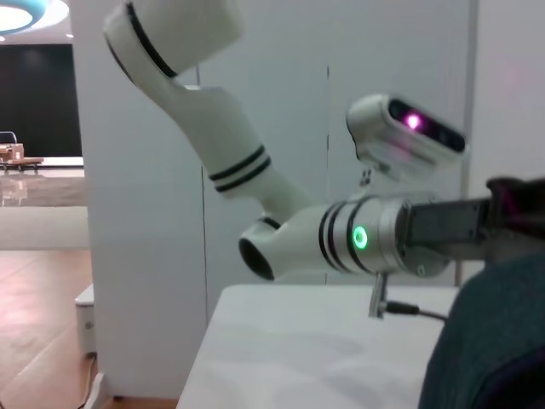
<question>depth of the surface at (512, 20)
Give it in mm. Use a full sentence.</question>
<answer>From the lens, the surface at (512, 20) is about 1121 mm away.</answer>
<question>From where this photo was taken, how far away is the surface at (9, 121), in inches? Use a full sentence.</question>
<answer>Along the camera's viewing axis, the surface at (9, 121) is 234.3 in out.</answer>
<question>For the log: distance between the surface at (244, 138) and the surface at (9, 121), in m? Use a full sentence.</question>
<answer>Going straight from the surface at (244, 138) to the surface at (9, 121) covers 6.305 m.</answer>
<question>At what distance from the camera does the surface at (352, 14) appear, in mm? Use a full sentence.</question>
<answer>The distance between the lens and the surface at (352, 14) is 1356 mm.</answer>
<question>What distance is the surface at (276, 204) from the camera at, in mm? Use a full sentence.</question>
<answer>Looking through the camera, the surface at (276, 204) is about 531 mm away.</answer>
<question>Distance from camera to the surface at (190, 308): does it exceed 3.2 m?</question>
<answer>no</answer>
